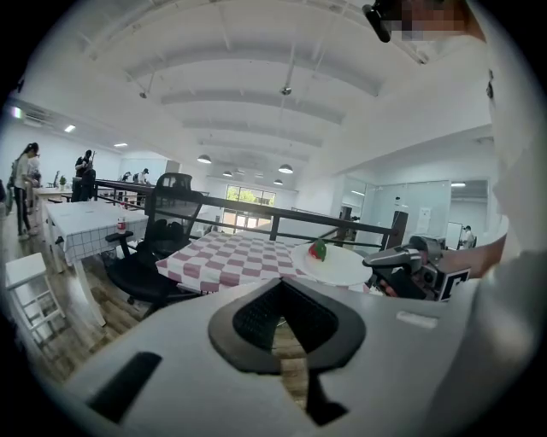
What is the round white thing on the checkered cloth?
It is a plate with something red and green on it.
Distance of the spot at pixel x=208, y=247 relative to the plate at x=342, y=266? Spell it out.
Seventy-seven centimetres
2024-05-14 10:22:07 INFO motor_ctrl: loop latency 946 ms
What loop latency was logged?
946 ms
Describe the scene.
A fisheye view shows a bright, white room with a high arched ceiling, hanging lamps and a wood-look floor. Several tables stand around, some with checkered cloths, and there is a dark railing beyond them. A few people are standing in the background on the left.
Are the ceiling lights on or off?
Some are on
